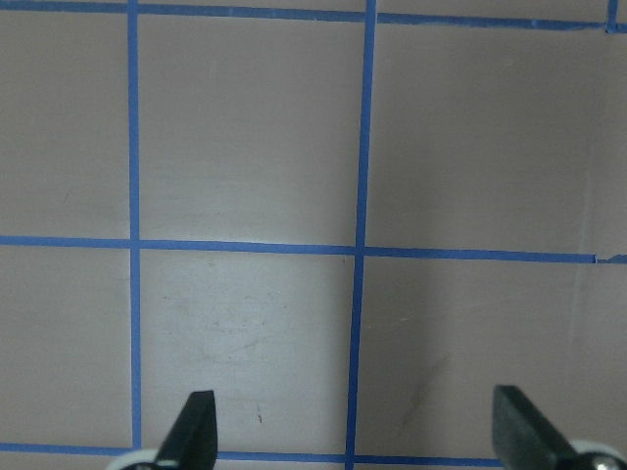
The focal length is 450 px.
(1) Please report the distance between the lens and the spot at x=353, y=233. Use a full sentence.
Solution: The spot at x=353, y=233 appears at a camera distance of 48.6 centimeters.
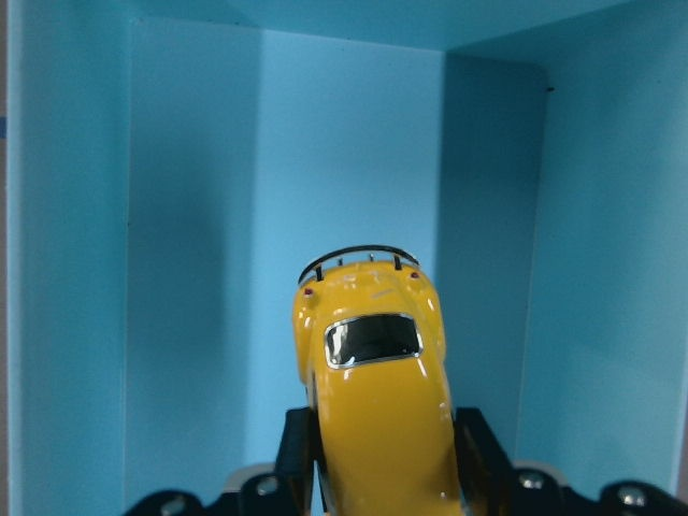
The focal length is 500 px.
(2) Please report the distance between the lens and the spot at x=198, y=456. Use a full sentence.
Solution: The spot at x=198, y=456 appears at a camera distance of 26.5 centimeters.
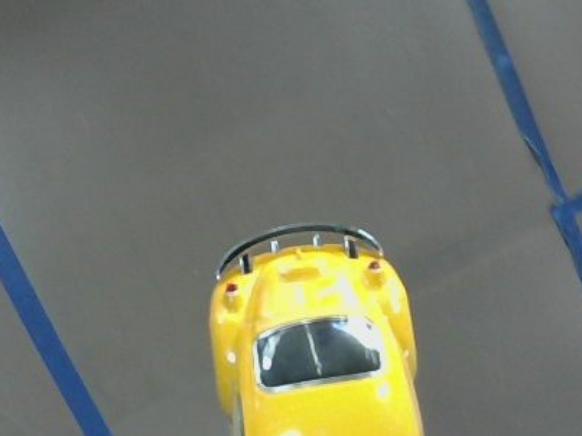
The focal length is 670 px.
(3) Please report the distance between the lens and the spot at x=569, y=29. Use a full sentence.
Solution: The spot at x=569, y=29 appears at a camera distance of 32.9 centimeters.
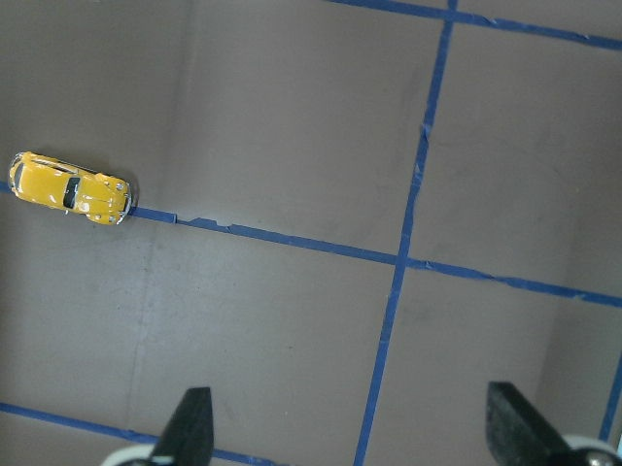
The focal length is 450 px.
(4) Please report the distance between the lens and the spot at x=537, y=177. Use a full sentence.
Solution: The spot at x=537, y=177 appears at a camera distance of 44.0 centimeters.
